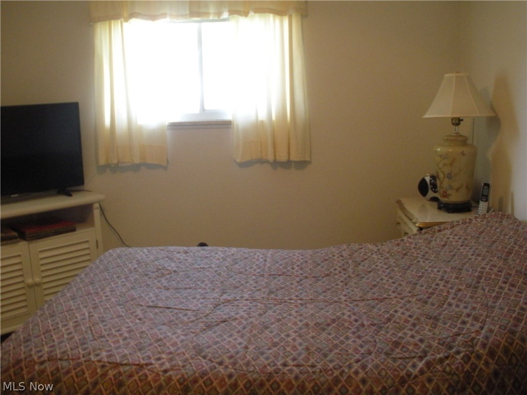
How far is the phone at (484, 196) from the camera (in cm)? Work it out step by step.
Opposite edges: (486, 182), (482, 214)
Physical size parallel to the image plane ≈ 16.6 cm
Size in the image = √((486 - 482)² + (214 - 182)²) = 32 px
Focal length ≈ 550 px
Depth = focal length · physical size / size in the image = 550 · 16.6 / 32 = 285.3 cm
